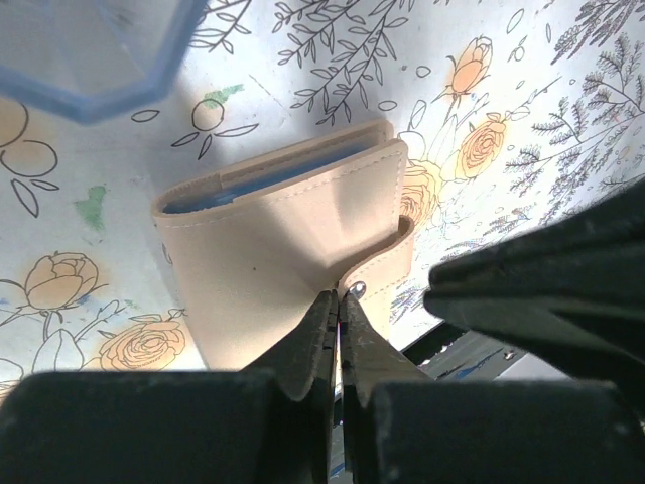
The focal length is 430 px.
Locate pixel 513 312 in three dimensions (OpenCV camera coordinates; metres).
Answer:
(0.042, 0.015, 0.093)

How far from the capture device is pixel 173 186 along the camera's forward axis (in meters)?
0.115

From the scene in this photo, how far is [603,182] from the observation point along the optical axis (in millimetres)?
259

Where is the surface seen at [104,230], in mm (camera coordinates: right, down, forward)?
(-55, -3, 113)

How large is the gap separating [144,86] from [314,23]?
4.4cm

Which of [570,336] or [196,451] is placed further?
[570,336]

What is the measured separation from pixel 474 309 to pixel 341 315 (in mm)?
36

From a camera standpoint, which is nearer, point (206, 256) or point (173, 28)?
point (173, 28)

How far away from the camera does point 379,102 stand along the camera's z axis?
0.439 ft

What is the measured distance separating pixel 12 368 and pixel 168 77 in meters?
0.092

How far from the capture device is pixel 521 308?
9.0cm

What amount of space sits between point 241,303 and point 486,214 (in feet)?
0.436

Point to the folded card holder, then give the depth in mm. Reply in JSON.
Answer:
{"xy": [267, 253], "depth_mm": 125}

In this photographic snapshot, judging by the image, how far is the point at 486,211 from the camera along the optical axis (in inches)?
8.12

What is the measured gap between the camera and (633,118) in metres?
0.230

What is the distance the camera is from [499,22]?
0.140m

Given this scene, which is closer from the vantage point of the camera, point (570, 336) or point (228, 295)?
point (570, 336)

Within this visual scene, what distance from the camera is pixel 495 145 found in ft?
0.585
